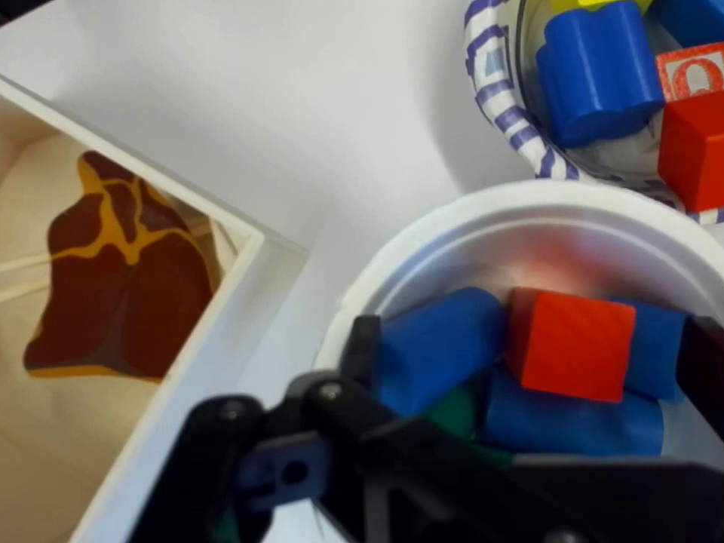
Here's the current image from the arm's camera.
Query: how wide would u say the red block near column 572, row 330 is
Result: 3.7 centimeters
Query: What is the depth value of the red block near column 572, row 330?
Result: 15.9 centimeters
